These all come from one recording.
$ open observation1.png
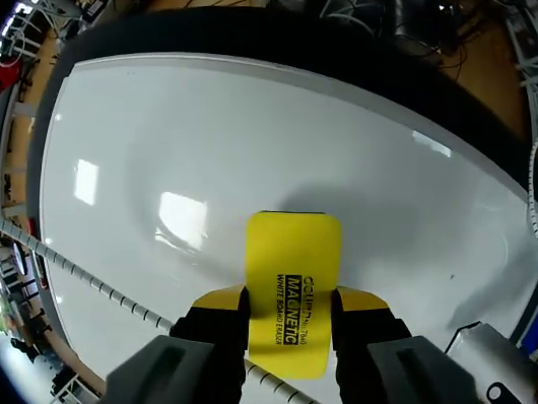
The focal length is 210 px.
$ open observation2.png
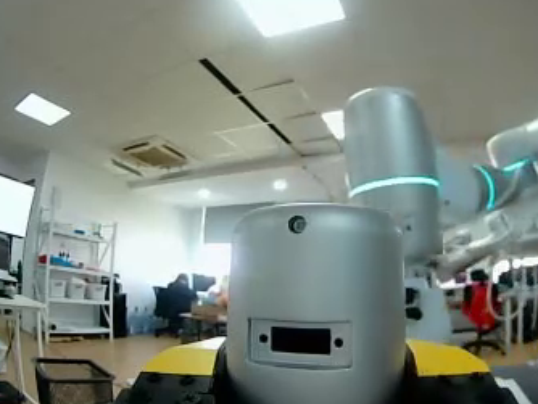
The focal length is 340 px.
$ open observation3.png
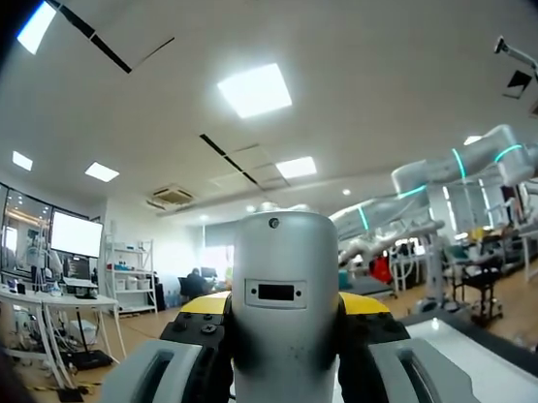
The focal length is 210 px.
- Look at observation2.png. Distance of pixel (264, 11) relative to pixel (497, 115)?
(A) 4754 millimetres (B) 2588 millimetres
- B
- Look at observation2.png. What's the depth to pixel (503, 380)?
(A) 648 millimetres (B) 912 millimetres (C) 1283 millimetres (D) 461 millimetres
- D
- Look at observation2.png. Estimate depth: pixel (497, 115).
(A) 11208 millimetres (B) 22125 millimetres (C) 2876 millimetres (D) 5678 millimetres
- C
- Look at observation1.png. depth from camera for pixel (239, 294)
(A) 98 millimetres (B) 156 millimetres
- A
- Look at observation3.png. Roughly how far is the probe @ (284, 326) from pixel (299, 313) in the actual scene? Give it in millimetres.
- 8 millimetres.
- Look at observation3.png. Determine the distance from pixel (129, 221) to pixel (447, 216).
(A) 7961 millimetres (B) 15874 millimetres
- A
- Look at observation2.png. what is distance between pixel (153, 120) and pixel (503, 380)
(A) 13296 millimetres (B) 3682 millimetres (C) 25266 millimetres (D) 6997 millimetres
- B
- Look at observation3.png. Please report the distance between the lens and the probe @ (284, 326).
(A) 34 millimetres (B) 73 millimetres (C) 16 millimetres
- B
